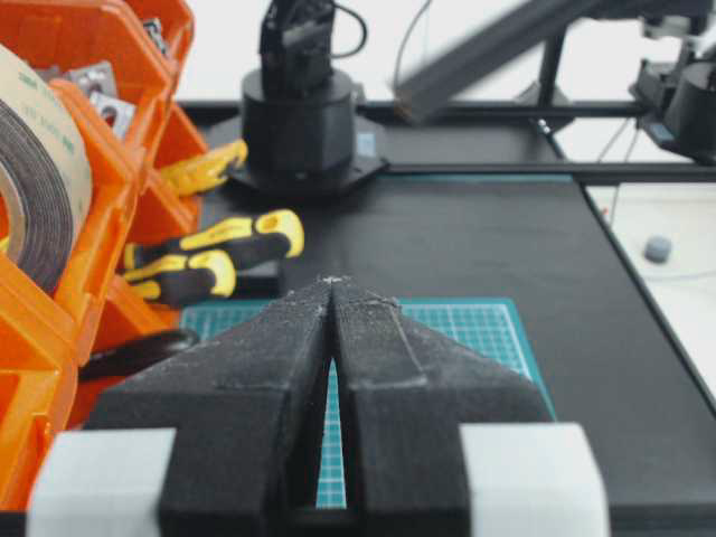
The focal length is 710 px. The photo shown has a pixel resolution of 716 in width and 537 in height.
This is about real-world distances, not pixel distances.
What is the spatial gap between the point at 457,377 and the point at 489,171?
28.94 inches

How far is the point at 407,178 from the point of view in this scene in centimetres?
79.0

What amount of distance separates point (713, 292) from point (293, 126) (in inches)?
60.46

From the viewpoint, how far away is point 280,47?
672mm

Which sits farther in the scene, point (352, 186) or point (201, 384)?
point (352, 186)

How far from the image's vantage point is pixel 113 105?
1.101ft

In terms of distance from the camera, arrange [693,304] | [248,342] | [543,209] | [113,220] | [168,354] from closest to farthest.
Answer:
[248,342], [113,220], [168,354], [543,209], [693,304]

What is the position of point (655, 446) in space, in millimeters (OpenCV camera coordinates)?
(220, 130, 503)

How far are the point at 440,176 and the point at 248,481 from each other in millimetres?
745

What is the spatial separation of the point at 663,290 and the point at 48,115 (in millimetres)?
1887

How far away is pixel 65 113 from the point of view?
237mm

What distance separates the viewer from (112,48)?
36.2 cm

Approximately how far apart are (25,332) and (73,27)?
0.707 feet

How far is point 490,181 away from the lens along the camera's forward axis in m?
0.79

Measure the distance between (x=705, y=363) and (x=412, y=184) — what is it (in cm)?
119.9

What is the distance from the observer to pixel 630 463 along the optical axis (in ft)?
1.61

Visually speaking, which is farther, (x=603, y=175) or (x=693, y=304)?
(x=693, y=304)

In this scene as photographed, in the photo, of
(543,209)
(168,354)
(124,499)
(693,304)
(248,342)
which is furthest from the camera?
(693,304)

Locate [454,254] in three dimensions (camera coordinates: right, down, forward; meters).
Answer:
(0.105, -0.009, 0.680)

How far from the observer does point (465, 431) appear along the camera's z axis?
7.3 cm

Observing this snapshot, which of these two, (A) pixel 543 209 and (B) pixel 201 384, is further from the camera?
(A) pixel 543 209

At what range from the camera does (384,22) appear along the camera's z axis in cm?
180.1

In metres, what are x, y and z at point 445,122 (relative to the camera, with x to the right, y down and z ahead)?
(0.129, -0.182, 0.913)
